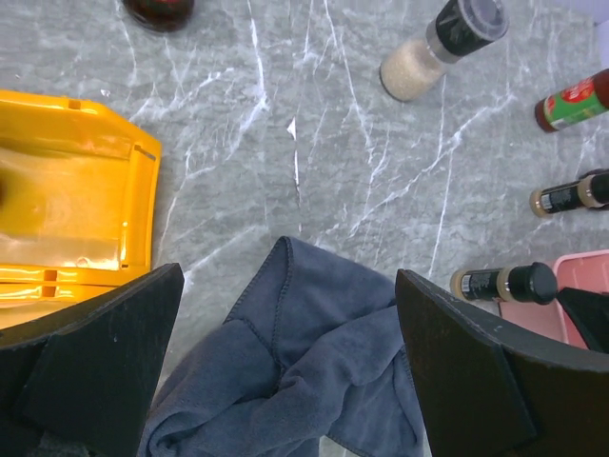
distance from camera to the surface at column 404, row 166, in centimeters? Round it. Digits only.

44

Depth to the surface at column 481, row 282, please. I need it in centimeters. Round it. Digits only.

40

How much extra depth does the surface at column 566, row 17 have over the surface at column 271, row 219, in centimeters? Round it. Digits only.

26

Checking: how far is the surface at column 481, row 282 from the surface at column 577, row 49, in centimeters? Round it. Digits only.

51

